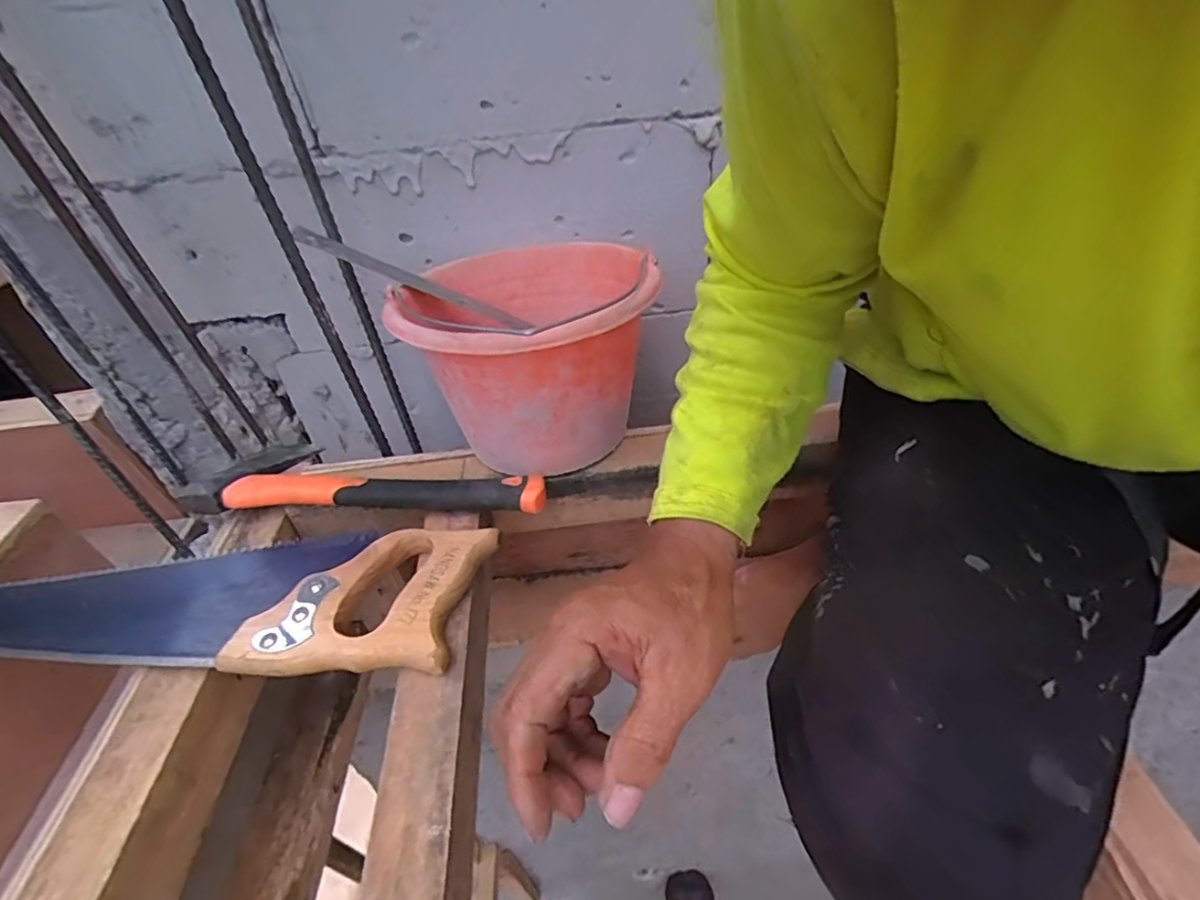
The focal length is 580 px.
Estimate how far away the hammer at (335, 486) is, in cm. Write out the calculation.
Edge pixels: (182, 491), (546, 489)
Real size across the line of sight ≈ 34.8 cm
Size in pixels = √((546 - 182)² + (491 - 489)²) = 364 px
Depth = focal length × real size / size in pixels = 580 × 34.8 / 364 = 55.5 cm
